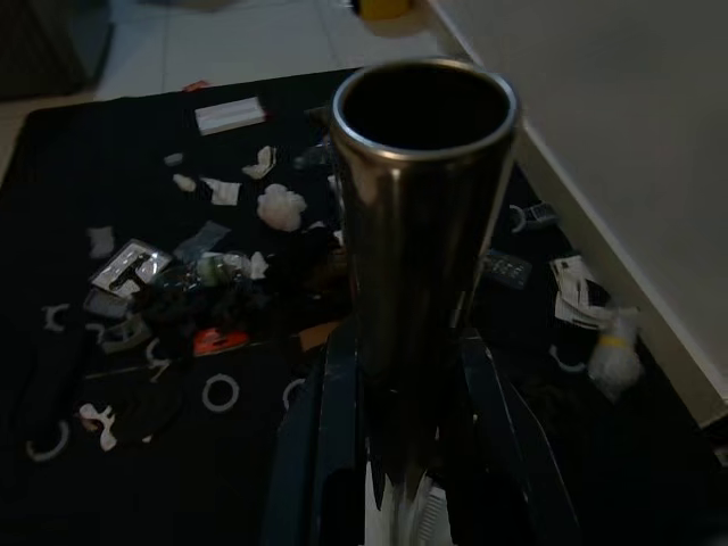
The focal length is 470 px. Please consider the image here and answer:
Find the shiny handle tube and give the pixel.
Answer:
(421, 228)

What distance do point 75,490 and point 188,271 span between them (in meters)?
0.40

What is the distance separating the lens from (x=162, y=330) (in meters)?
0.83

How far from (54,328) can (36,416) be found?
0.18 meters

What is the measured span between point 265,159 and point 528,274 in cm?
66.4

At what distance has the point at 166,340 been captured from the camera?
82.4 cm

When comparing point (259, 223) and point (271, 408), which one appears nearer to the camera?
point (271, 408)

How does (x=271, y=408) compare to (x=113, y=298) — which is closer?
(x=271, y=408)

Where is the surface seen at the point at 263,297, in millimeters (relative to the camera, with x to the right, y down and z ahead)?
(-189, 48, 841)

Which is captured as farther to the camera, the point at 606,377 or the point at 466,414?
the point at 606,377

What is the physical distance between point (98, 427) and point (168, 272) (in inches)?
11.97

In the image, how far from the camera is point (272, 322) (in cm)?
84.9

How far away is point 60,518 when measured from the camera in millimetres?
673

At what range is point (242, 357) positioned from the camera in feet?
2.67

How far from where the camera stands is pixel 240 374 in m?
0.79

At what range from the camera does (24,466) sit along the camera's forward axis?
2.350 ft

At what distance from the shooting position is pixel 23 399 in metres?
0.77

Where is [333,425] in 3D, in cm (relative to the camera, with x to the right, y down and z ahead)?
(-0.5, 2.3, 6.8)
